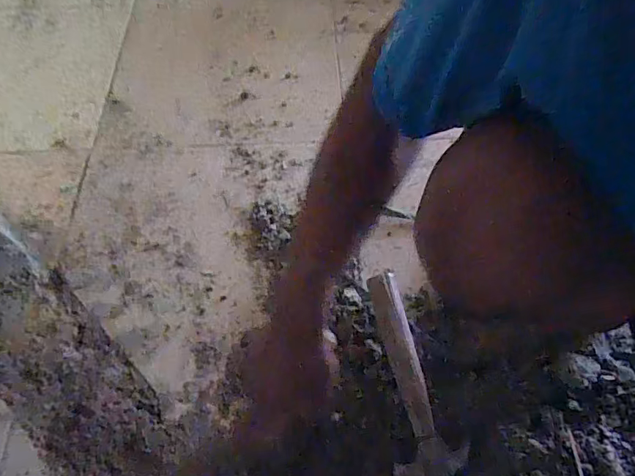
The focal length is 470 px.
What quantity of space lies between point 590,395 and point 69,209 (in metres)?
0.71

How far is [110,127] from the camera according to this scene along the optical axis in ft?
2.52

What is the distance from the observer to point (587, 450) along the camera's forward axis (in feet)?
1.53

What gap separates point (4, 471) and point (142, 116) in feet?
1.74

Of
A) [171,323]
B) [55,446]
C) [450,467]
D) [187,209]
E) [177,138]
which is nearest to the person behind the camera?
[450,467]

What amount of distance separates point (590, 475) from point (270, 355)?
356 millimetres

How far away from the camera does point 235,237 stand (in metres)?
0.65

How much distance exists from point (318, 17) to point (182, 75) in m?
0.31

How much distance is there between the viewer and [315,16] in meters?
0.95

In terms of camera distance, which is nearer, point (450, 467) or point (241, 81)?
point (450, 467)

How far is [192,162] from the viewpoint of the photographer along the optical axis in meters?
0.73

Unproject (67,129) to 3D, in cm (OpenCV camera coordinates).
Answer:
(-39.6, -17.0, 77.1)

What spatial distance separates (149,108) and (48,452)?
0.53 meters

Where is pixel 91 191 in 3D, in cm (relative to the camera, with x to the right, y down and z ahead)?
(-32.7, -6.6, 69.9)

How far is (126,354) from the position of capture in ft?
1.85

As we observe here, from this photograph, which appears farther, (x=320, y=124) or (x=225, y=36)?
(x=225, y=36)

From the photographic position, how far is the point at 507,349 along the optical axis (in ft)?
1.74

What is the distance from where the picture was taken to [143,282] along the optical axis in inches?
24.35

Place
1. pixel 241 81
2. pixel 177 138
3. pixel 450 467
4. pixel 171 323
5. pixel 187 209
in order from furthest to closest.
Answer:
pixel 241 81 > pixel 177 138 > pixel 187 209 > pixel 171 323 > pixel 450 467

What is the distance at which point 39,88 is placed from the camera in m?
0.82

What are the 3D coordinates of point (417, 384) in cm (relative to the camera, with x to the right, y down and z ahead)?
(11.1, 16.1, 50.7)

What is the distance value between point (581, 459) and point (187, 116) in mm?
716
